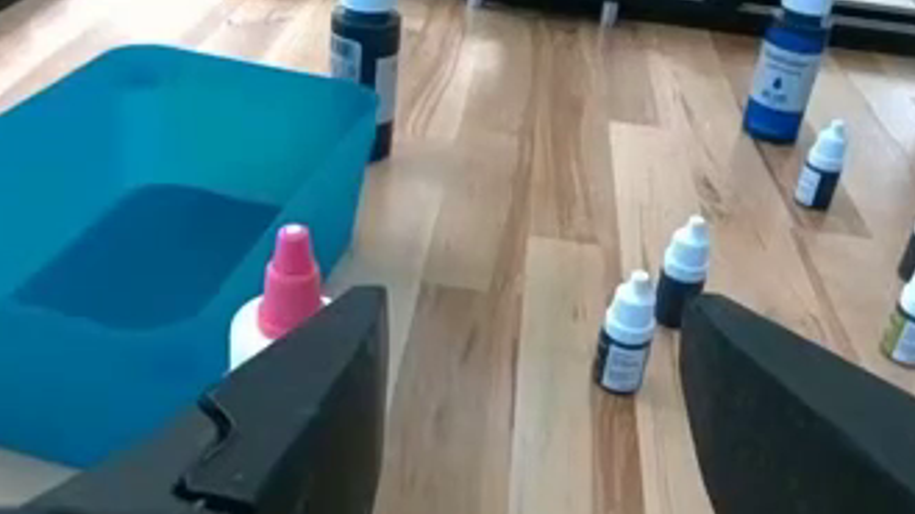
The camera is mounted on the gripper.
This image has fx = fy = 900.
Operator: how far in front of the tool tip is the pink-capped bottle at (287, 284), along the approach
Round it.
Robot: Something like 0.09 metres.
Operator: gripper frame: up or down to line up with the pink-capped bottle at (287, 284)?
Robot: You'd move down.
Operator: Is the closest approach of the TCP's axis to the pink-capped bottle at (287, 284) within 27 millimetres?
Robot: No
